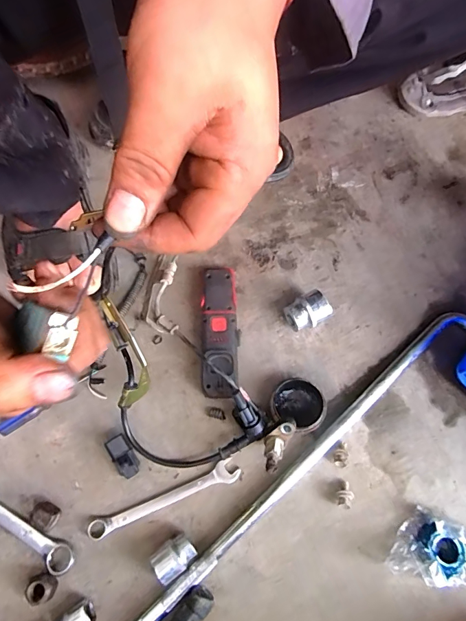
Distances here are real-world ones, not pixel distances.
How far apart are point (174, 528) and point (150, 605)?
0.07 m

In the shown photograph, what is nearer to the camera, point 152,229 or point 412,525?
point 152,229

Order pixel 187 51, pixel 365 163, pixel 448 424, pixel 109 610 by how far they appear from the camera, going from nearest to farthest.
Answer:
pixel 187 51
pixel 109 610
pixel 448 424
pixel 365 163

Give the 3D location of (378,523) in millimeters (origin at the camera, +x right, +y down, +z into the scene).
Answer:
(147, 216, 404)

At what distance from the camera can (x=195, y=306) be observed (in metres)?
0.48

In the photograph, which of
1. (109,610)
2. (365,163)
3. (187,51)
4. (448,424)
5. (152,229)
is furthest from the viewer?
(365,163)

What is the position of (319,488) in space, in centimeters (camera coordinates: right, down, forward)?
(9.0, 18.5, 41.4)

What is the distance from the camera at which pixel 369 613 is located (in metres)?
0.38

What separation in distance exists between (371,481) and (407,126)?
19.99 inches

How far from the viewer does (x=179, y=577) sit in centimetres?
36.5

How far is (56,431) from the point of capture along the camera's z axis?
419 millimetres

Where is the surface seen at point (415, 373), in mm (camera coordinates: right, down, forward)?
(212, 73, 463)

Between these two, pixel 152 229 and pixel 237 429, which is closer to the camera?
pixel 152 229

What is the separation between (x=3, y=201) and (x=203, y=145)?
0.21m

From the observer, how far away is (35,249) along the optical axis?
43.6cm

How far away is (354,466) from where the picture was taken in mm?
422

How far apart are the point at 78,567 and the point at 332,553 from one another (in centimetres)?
24.4

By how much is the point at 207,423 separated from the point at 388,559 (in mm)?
221

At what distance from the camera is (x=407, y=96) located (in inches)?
23.53

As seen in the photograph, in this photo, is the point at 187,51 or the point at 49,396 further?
the point at 49,396

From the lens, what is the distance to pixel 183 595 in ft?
1.19

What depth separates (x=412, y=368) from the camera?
465mm

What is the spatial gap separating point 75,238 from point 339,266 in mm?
317
